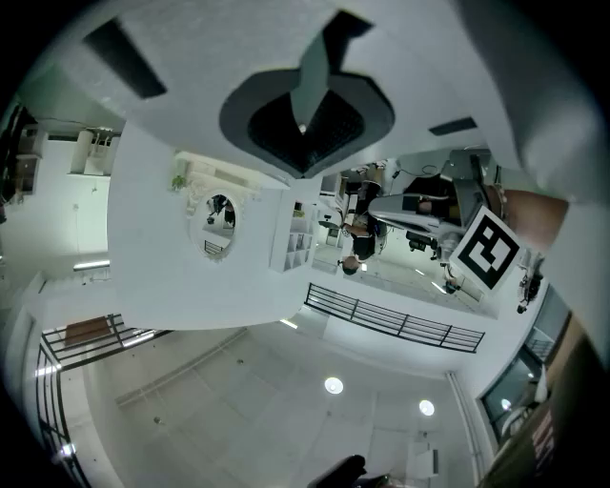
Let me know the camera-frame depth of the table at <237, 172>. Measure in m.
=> Approximately 1.01 m
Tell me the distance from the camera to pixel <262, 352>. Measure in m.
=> Approximately 4.51 m
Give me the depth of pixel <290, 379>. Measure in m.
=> Approximately 3.61 m
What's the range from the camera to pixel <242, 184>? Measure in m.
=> Approximately 1.25 m
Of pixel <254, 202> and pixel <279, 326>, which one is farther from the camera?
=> Pixel <279, 326>
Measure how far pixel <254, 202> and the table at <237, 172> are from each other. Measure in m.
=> Approximately 0.55 m
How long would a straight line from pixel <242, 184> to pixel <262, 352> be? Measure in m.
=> Approximately 5.63 m
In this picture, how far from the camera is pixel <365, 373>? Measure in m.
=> Approximately 3.59 m
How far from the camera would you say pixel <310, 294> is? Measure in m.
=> Approximately 4.43 m
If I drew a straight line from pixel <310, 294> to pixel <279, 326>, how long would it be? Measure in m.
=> Approximately 2.02 m
